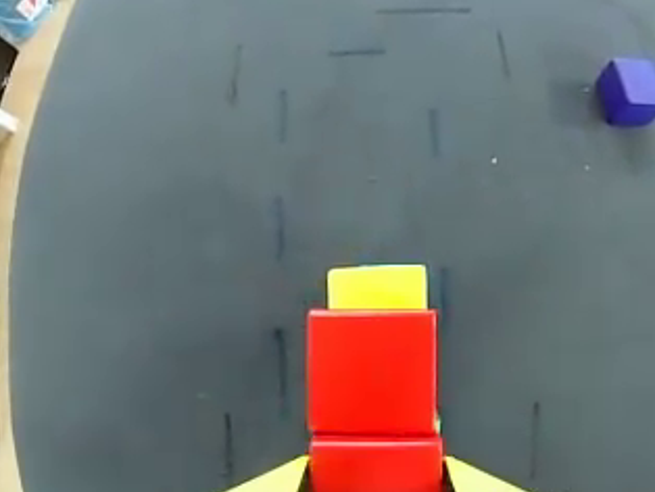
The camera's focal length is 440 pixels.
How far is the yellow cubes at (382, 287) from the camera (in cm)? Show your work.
True span ≈ 3.0 cm
Endpoints: (328, 287), (426, 287)
Span in the image = 426 − 328 = 98 px
Distance from the camera = focal length × true span ÷ span in the image = 440 × 3.0 ÷ 98 = 13.5 cm
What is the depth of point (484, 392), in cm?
21.5
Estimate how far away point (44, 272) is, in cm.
23.7
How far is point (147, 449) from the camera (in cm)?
22.4
